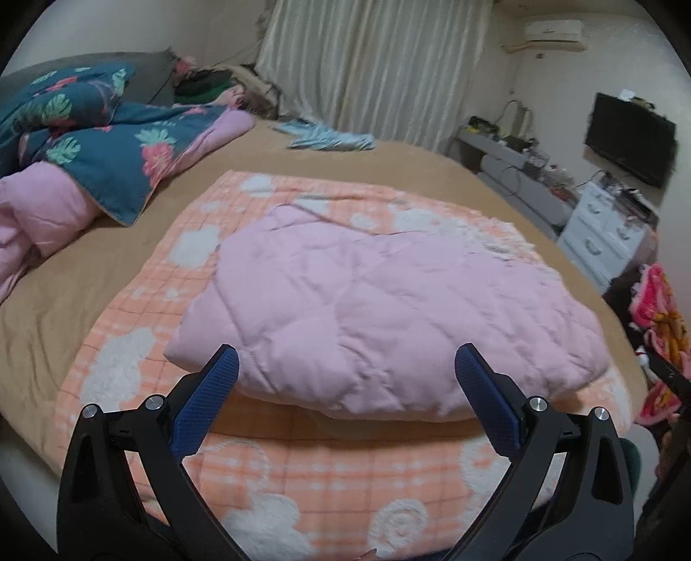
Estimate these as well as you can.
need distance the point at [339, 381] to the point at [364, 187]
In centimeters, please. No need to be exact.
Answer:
Around 67 centimeters.
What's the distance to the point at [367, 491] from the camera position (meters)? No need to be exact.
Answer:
Around 0.20 meters.
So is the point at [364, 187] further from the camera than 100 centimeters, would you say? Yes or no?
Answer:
No.
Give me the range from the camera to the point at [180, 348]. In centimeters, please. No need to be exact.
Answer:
Around 17 centimeters.
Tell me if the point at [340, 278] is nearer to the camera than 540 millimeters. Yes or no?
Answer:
Yes.
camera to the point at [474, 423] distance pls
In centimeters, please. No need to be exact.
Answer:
Around 26 centimeters.
